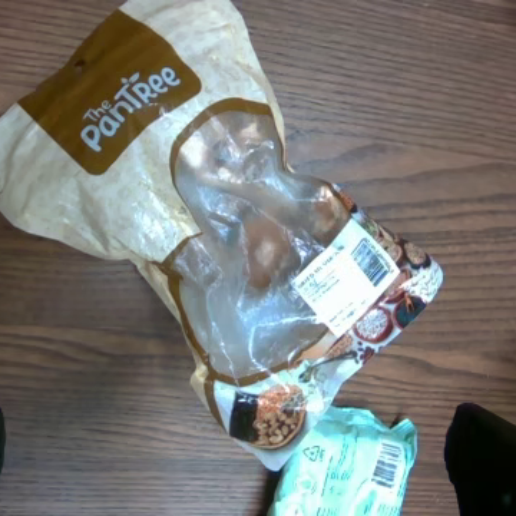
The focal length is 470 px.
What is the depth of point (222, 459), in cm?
26.8
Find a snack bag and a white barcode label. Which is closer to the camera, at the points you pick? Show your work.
Snack bag: pixel (128, 164), depth ≈ 19.9 cm
White barcode label: pixel (351, 273), depth ≈ 23.2 cm
Compare the depths: 19.9 < 23.2
Closer: snack bag
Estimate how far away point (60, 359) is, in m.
0.25
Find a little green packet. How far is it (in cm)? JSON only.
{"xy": [349, 467], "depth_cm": 25.8}
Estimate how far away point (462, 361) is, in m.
0.29
